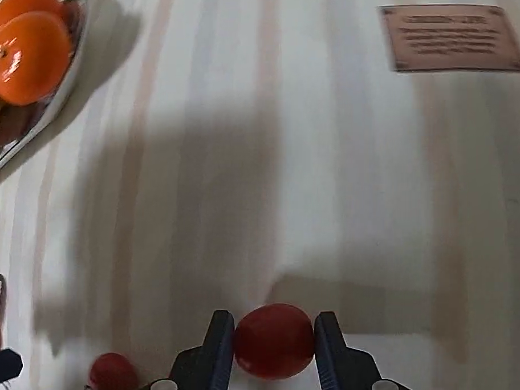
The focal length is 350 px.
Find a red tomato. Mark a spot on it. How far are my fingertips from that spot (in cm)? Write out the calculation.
Where the fingertips would meet: at (275, 328), depth ≈ 12.9 cm
Red tomato: at (273, 339), depth ≈ 11.2 cm
Forward = object depth - fingertip depth = 11.2 - 12.9 = -1.7 cm
Right of the fingertips ≈ -0.1 cm
Down from the fingertips ≈ -0.1 cm
Total distance = √(forward² + right² + down²) = √((-1.7)² + (-0.1)² + (-0.1)²) = 1.7 cm
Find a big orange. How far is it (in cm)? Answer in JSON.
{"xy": [29, 51], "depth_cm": 15.2}
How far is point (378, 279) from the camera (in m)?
0.14
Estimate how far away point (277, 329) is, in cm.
11.4
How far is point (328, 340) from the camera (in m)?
0.10
